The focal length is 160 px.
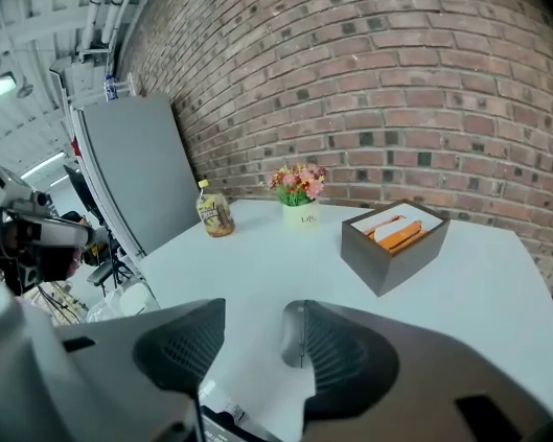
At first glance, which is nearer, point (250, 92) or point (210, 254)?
point (210, 254)

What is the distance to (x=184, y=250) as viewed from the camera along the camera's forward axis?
1.675 ft

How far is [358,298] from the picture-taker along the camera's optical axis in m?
0.254

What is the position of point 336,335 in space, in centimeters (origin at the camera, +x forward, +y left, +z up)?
(6.5, -3.0, -5.6)

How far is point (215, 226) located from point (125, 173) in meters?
0.636

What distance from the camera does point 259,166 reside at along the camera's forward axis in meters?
0.714

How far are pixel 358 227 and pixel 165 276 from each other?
20.98 inches

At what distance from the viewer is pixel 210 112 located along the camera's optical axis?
68.6 centimetres

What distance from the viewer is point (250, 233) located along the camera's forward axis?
1.737 ft

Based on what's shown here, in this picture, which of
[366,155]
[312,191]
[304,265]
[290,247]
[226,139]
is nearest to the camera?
[304,265]

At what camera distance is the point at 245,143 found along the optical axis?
2.252ft

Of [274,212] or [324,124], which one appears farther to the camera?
[274,212]

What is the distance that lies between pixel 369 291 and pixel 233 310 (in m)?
0.264

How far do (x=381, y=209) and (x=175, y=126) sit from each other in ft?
3.683

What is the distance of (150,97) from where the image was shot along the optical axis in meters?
0.606

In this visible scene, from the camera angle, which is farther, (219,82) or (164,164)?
(164,164)

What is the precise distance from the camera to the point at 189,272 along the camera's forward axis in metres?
0.402

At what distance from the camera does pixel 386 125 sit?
1.257ft

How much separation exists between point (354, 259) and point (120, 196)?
1.022 meters

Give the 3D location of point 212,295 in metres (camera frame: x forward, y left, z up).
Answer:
(0.318, 0.143, -0.168)

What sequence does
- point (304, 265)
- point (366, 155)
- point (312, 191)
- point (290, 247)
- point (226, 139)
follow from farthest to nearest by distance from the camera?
point (226, 139), point (366, 155), point (290, 247), point (312, 191), point (304, 265)

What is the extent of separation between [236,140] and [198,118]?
326 millimetres

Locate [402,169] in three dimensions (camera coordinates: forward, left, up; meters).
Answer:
(0.417, -0.401, 0.162)
